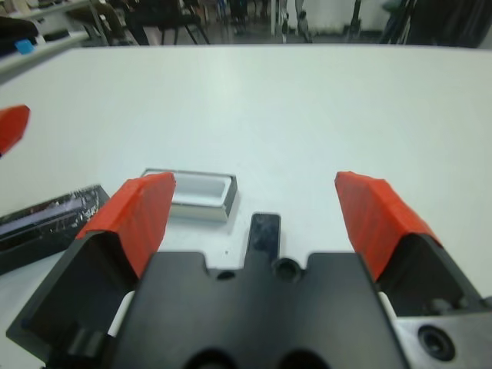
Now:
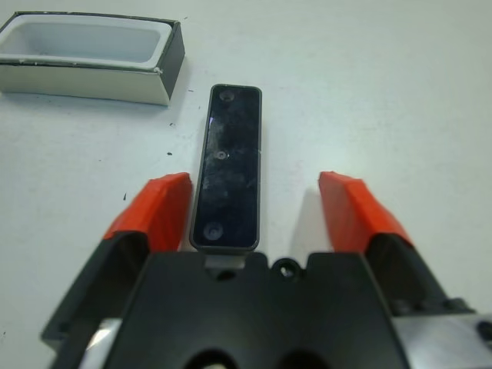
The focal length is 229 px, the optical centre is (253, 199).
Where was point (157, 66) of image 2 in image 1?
[223, 204]
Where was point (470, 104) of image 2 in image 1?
[435, 214]
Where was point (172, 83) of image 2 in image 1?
[230, 208]
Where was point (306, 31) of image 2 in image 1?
[312, 167]
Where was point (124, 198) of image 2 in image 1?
hidden
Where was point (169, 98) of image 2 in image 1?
[227, 217]
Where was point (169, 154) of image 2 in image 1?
[226, 252]
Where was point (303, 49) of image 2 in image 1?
[310, 181]
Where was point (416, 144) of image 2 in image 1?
hidden
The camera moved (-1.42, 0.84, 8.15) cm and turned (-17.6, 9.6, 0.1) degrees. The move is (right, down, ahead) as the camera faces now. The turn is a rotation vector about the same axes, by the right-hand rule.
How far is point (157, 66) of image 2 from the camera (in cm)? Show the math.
Same point in image 1: (223, 204)
Lens distortion: small
Corrected for the turn = (223, 204) rotated by (17.6, -9.6, -0.1) degrees = (180, 131)
Shift in y = 131 - 66 = 65 px
Pixels from centre = 131 - 199 = -68 px
Depth = (focal length · move down - pixels from centre · move ahead) / shift = (229 · 0.84 - (-68) · 8.15) / 65 = (192.36 - (-554.2)) / 65 = 746.56 / 65 = 11.5 cm
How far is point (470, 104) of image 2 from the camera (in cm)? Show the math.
Same point in image 1: (435, 214)
Lens distortion: too large to triangulate
Depth ≈ 15.1 cm
